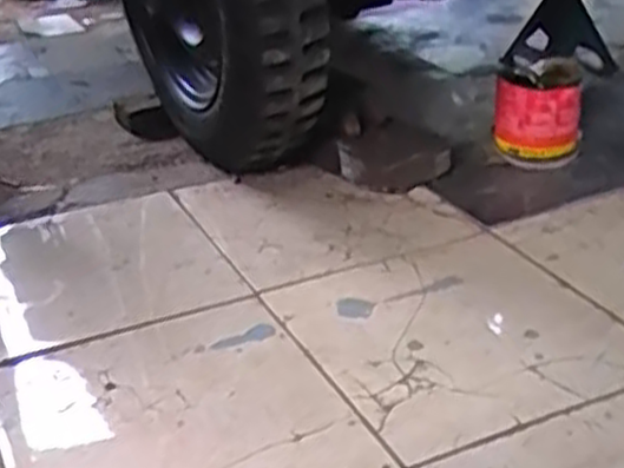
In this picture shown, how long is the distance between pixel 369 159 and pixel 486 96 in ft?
1.331

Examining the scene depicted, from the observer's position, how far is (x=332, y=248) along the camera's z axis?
1.424 m

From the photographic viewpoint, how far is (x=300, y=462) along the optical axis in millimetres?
1016

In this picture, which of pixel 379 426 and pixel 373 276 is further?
pixel 373 276

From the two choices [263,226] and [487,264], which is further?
[263,226]

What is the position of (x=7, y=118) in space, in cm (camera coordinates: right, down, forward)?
(-70.9, -27.0, 207.3)

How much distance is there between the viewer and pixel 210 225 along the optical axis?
1.529 metres

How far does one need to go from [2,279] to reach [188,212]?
343mm

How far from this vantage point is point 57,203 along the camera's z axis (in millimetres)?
1586

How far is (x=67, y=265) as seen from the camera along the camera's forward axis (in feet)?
4.720

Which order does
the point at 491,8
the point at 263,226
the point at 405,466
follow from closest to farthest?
the point at 405,466, the point at 263,226, the point at 491,8

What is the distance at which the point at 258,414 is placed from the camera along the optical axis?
1.091 meters

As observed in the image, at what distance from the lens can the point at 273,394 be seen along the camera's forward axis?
112.4 centimetres

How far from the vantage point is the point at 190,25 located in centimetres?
159.6

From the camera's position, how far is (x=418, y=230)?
4.810 ft

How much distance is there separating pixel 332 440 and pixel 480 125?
94.8 centimetres

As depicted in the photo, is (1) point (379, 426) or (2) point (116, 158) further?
(2) point (116, 158)

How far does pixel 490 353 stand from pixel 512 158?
0.574m

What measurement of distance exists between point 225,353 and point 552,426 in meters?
0.424

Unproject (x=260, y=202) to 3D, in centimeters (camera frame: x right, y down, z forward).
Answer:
(-9.1, -5.6, 158.9)

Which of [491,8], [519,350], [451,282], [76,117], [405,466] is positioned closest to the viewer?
[405,466]

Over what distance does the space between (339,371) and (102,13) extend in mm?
1684

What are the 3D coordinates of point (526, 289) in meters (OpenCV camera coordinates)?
(0.297, 0.077, 1.288)
